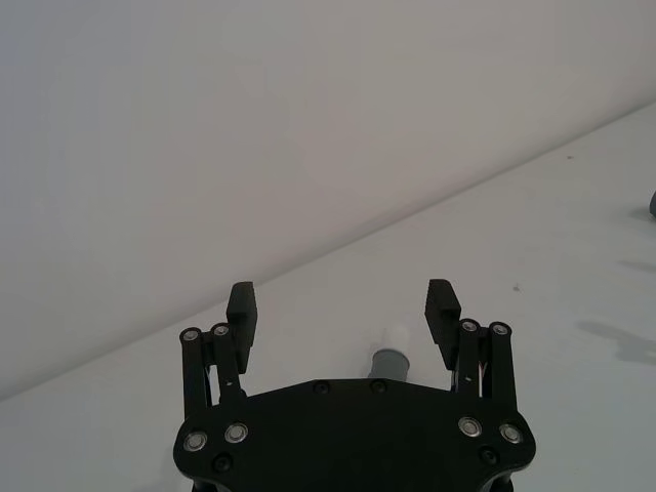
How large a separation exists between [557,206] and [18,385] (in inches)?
20.51

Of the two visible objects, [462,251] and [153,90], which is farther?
[462,251]

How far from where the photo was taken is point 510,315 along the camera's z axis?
30.9 cm

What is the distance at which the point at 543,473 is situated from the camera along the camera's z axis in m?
0.21

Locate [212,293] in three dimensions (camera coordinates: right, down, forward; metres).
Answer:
(-0.109, 0.044, 0.386)

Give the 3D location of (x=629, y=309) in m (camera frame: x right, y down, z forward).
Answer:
(0.222, 0.045, 0.292)

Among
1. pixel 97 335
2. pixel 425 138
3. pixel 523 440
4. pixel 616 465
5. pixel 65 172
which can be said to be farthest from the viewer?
pixel 425 138

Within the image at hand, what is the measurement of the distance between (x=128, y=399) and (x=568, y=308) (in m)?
0.33

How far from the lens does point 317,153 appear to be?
385mm

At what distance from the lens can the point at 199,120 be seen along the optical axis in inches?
12.52

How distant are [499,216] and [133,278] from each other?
364 millimetres

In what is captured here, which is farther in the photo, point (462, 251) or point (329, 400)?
point (462, 251)

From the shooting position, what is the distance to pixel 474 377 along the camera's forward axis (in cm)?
12.0

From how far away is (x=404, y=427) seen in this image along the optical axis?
94mm

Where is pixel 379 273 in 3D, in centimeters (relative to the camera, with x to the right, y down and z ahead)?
(4.9, 2.4, 37.8)

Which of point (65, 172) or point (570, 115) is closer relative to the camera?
point (65, 172)

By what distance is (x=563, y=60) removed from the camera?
1.612ft

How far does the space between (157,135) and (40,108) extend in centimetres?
7.4

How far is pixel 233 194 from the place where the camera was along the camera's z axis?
35.9 centimetres

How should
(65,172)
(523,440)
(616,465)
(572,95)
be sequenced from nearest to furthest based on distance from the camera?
(523,440) < (616,465) < (65,172) < (572,95)

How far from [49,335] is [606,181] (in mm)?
568

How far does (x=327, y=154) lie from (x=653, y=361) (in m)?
0.30

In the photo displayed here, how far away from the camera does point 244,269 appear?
0.40 metres
